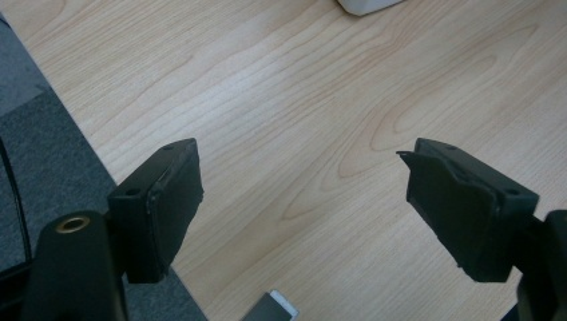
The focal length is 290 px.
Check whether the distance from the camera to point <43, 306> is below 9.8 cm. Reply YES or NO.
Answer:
YES.
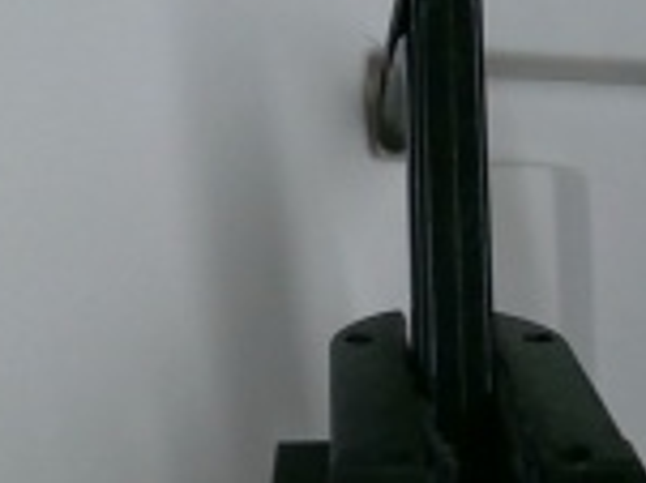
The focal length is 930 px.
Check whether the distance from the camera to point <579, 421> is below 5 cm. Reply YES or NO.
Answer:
NO.
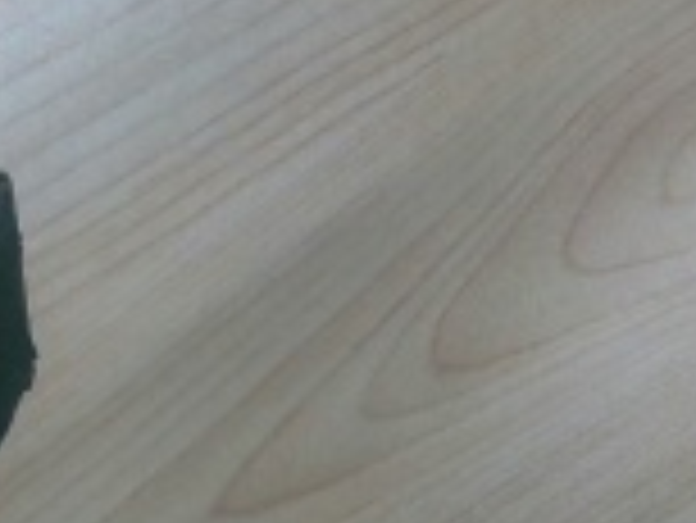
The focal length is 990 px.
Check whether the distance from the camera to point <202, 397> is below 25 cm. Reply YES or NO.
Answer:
YES.
